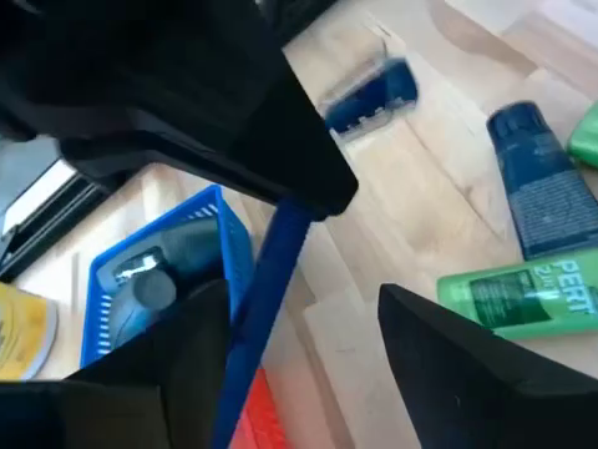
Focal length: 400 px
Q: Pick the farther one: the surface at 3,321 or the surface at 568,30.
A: The surface at 3,321.
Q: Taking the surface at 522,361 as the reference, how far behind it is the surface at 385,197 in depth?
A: 22.8 cm.
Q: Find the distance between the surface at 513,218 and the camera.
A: 23.5 cm.
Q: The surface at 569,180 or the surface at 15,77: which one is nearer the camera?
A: The surface at 15,77.
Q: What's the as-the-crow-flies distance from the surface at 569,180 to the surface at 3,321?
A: 48.8 cm.
